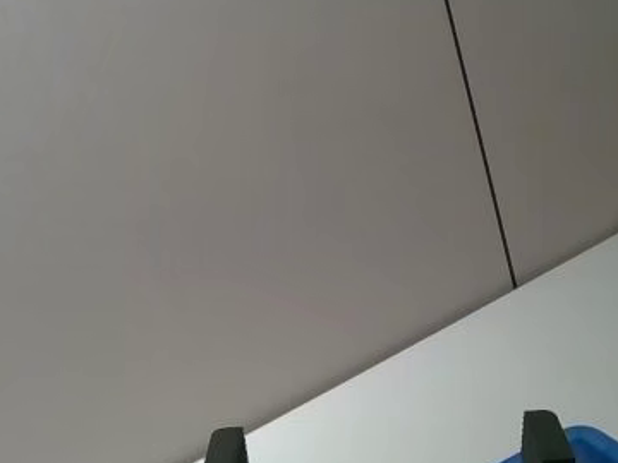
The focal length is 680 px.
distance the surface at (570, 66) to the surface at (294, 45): 278 mm.
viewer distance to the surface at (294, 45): 517 mm.
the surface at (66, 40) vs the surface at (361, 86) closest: The surface at (66, 40).
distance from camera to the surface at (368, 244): 570 mm.
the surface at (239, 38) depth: 500 mm.
